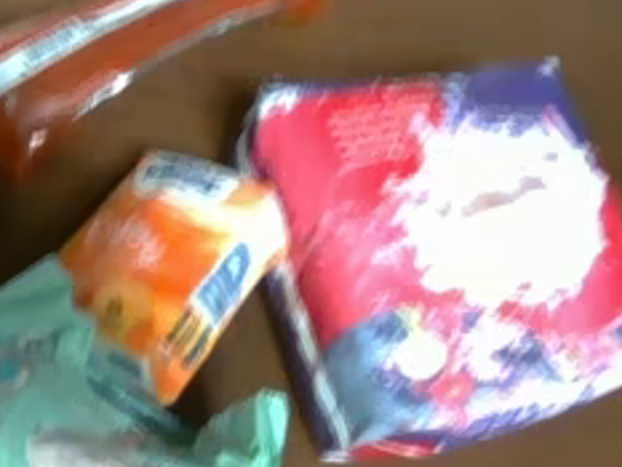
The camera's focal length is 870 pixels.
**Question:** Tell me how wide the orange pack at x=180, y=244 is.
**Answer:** 5.0 centimetres

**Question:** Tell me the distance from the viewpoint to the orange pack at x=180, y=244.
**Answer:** 25.9 centimetres

